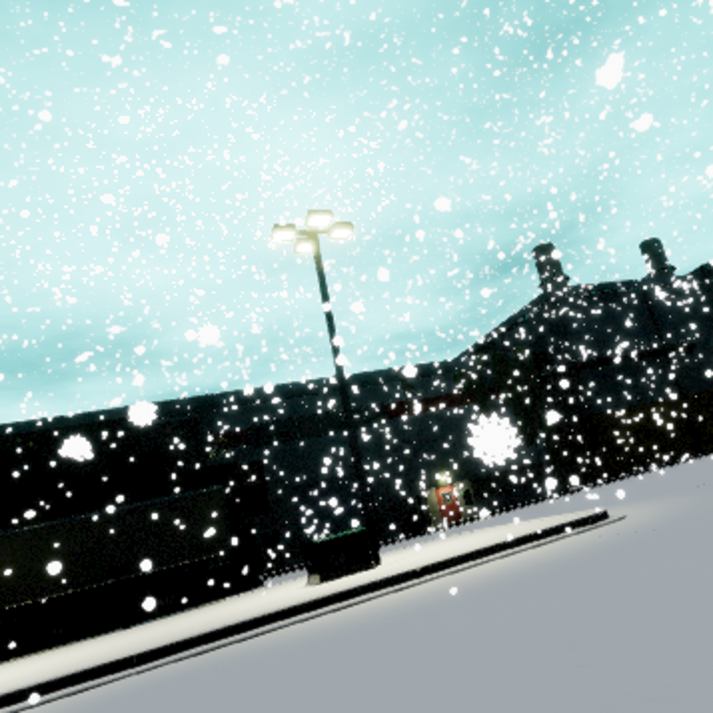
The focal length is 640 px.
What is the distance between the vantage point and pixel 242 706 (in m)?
6.33

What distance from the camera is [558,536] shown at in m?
13.6

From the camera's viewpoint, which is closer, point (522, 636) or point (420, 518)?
point (522, 636)

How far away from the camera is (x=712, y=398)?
53266 mm

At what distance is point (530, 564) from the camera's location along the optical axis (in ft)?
35.5

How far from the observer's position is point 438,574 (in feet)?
41.9

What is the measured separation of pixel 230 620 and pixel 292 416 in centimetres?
2970

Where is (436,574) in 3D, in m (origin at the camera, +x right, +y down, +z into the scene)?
(1.67, 4.20, 12.86)

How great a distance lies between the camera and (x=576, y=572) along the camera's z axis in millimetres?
8477

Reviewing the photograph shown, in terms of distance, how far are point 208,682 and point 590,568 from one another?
489 cm

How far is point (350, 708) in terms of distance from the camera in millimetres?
5109

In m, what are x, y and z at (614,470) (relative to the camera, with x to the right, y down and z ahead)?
(19.91, 8.68, 47.48)

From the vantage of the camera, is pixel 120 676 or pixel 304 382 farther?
pixel 304 382

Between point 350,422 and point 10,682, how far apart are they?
29.0ft

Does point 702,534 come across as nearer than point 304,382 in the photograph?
Yes

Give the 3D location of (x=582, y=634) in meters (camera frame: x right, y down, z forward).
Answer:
(1.86, 2.23, 5.18)

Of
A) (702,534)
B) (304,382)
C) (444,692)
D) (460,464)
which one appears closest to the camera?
(444,692)

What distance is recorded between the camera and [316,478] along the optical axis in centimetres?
4186

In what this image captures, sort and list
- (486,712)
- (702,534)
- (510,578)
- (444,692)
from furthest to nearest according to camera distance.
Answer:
1. (510,578)
2. (702,534)
3. (444,692)
4. (486,712)

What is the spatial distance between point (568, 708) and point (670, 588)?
111 inches

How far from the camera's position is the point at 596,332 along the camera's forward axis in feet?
169

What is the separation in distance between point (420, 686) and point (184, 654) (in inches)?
288

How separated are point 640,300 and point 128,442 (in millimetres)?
43584
